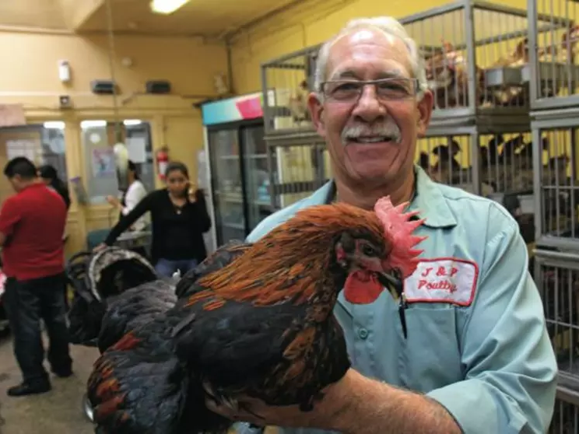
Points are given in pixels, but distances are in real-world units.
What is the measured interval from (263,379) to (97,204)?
7152 millimetres

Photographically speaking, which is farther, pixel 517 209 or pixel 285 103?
pixel 285 103

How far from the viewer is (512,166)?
2657 millimetres

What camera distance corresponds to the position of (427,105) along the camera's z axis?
1349mm

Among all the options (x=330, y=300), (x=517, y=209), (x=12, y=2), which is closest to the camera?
(x=330, y=300)

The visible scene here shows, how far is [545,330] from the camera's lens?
3.62 feet

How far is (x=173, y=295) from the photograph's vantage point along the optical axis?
4.33ft

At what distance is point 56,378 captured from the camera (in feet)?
15.5

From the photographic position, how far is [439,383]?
44.6 inches

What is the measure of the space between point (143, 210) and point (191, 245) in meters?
0.48

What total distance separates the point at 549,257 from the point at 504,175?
2.23 ft

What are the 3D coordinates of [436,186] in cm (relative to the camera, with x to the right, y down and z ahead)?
(36, -7, 134)

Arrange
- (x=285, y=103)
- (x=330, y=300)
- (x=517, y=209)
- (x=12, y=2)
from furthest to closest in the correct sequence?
(x=12, y=2) → (x=285, y=103) → (x=517, y=209) → (x=330, y=300)

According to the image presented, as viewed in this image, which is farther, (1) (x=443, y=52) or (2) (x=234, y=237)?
(2) (x=234, y=237)

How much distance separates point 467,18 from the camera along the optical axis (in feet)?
7.43

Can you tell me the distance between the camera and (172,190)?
15.0 ft

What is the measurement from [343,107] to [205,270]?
0.48 meters

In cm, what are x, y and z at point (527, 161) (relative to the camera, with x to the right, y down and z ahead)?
(118, -28, 275)

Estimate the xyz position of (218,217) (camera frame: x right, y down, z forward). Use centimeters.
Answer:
(-95, 1, 734)

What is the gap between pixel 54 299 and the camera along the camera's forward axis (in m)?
4.59

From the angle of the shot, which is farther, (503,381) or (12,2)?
(12,2)

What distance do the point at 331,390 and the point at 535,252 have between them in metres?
1.51

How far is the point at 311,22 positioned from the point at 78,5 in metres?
2.90
